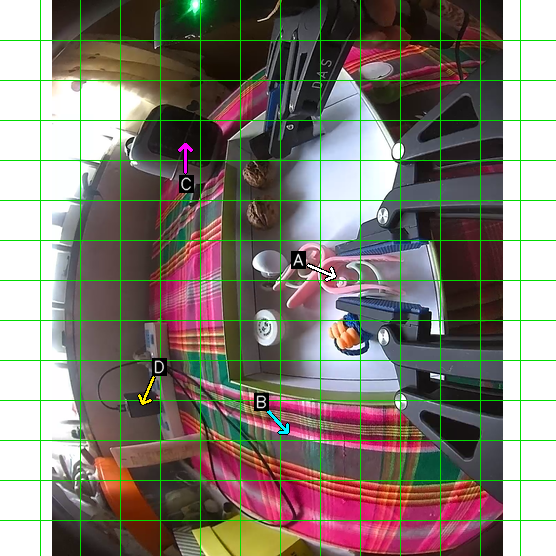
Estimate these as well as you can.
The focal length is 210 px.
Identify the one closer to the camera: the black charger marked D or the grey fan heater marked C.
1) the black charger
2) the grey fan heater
2) the grey fan heater
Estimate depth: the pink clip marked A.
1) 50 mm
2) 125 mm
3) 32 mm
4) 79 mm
2) 125 mm
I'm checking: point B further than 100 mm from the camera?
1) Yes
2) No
1) Yes
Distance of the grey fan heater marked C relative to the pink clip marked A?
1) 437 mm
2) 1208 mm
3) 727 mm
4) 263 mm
4) 263 mm
